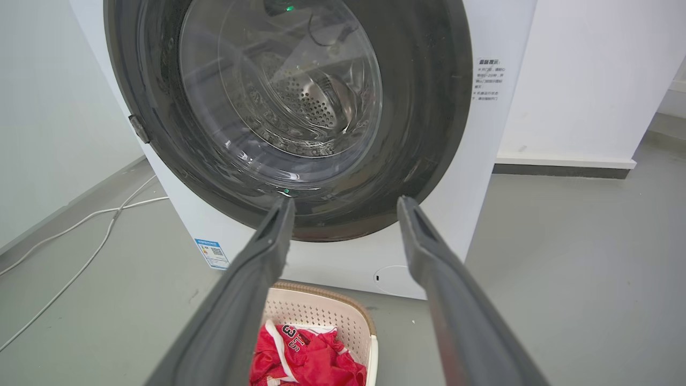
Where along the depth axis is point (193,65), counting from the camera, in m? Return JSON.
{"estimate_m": 0.393}
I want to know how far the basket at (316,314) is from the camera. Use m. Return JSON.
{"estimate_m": 0.529}
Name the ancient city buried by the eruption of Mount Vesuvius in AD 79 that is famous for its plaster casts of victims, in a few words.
Pompeii
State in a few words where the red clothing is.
In the basket
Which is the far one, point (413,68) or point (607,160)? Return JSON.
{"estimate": "point (607,160)"}
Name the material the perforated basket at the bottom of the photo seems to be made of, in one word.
Plastic
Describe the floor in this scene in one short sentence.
The floor is smooth, plain and grey.
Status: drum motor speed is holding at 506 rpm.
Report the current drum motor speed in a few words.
506 rpm
